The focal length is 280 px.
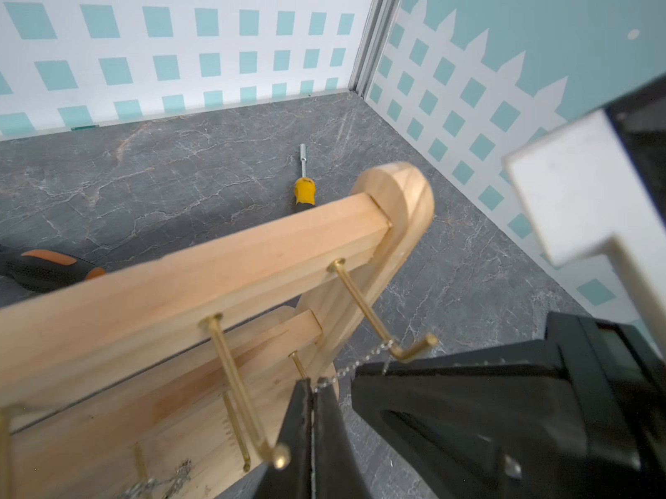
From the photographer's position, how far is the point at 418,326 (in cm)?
29.6

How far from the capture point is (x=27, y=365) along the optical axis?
4.7 cm

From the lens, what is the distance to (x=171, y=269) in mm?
63

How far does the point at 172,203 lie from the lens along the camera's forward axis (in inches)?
11.52

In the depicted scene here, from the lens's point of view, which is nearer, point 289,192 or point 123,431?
point 123,431

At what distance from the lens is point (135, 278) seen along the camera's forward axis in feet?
0.196

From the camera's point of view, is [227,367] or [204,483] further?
[204,483]

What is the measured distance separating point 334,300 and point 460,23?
1.593 ft

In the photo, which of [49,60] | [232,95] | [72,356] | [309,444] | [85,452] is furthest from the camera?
[232,95]

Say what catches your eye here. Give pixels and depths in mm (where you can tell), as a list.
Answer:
- orange-and-black screwdriver [26,268]: 191 mm
- necklace [359,366]

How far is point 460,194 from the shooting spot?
447mm

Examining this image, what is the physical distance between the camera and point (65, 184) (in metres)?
0.266

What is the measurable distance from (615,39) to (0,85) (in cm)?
66.9

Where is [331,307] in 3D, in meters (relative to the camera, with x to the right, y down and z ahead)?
(-0.001, 0.028, 0.145)

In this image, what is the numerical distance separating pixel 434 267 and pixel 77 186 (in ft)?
1.327

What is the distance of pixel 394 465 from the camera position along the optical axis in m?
0.220

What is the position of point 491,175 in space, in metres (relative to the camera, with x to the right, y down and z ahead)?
(0.253, -0.113, 0.469)

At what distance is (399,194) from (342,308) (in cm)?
6.7
